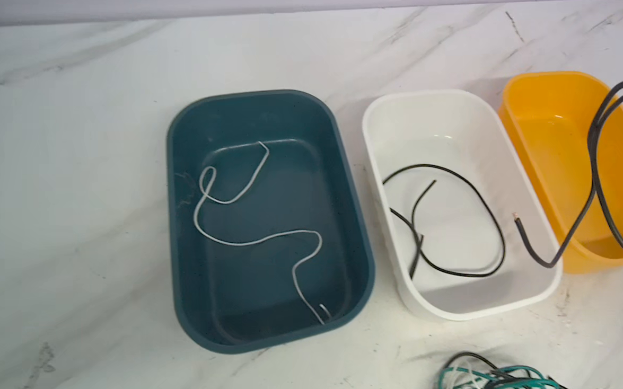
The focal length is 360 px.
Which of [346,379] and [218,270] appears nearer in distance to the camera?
[346,379]

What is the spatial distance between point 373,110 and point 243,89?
18.3cm

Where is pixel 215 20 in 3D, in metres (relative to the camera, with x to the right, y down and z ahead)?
(-0.126, -0.223, 0.554)

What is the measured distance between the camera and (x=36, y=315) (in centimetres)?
35.5

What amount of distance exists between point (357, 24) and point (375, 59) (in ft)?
0.230

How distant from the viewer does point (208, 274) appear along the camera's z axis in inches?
14.24

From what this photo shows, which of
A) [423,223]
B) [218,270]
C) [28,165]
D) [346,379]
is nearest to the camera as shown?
[346,379]

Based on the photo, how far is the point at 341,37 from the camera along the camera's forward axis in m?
0.546

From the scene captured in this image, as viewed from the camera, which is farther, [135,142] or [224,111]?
[135,142]

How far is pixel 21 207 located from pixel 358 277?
13.47 inches

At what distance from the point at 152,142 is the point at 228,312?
8.38 inches

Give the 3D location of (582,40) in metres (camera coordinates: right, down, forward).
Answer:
(0.462, -0.246, 0.567)

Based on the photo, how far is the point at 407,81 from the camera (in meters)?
0.507

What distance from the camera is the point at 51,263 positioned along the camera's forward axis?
0.379 metres

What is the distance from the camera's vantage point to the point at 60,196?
416 millimetres

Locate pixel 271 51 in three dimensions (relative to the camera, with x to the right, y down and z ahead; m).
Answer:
(-0.049, -0.180, 0.527)

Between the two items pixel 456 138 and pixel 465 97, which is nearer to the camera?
pixel 465 97

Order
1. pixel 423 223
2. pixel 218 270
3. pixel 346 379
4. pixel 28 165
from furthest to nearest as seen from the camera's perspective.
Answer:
pixel 28 165, pixel 423 223, pixel 218 270, pixel 346 379

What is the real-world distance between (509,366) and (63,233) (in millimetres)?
444

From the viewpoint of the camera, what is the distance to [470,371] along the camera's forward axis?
0.286 metres

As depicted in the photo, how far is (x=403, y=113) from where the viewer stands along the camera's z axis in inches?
16.53

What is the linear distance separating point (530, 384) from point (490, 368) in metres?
0.051

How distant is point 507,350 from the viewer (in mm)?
326
